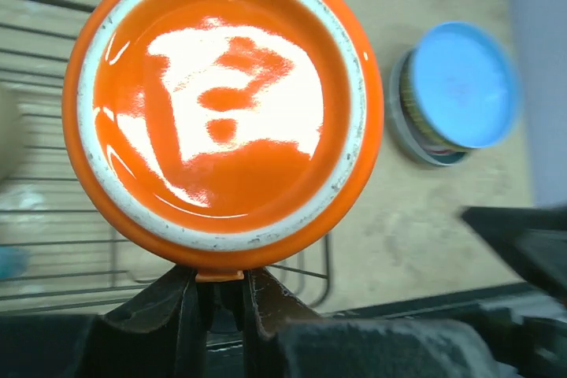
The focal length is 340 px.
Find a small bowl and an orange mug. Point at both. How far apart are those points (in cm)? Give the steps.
Small bowl: at (424, 150), depth ≈ 51.4 cm
Orange mug: at (224, 96), depth ≈ 8.2 cm
Difference across the image ≈ 28.2 cm
Depth difference = 51.4 - 8.2 = 43.2 cm
Straight-line distance = √(difference across the image² + depth difference²) = √(28.2² + 43.2²) = 51.6 cm
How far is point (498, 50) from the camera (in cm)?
52.9
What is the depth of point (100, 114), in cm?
8.0
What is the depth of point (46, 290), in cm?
32.1
